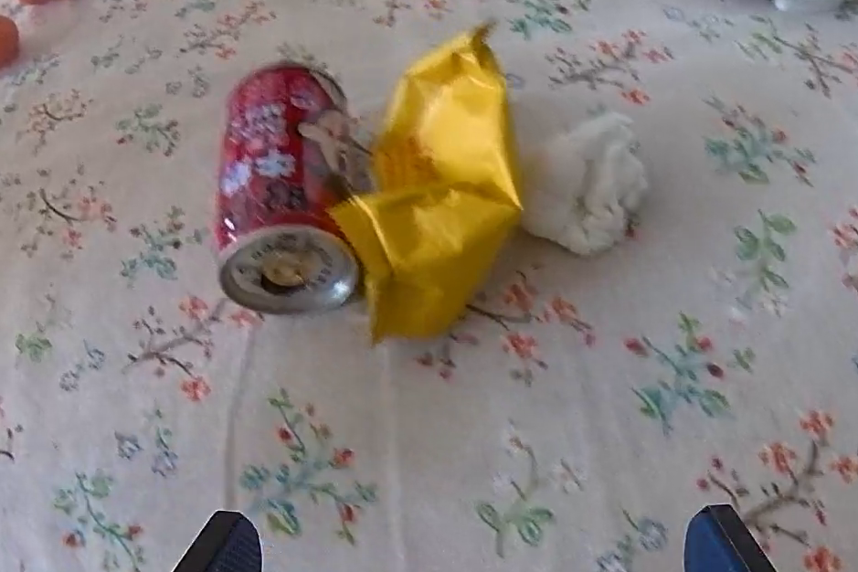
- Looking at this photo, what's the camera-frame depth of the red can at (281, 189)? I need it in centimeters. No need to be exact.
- 20 centimeters.
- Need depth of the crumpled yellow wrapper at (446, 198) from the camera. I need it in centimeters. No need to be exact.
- 19 centimeters.
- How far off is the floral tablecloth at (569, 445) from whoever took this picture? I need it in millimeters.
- 195 millimeters.
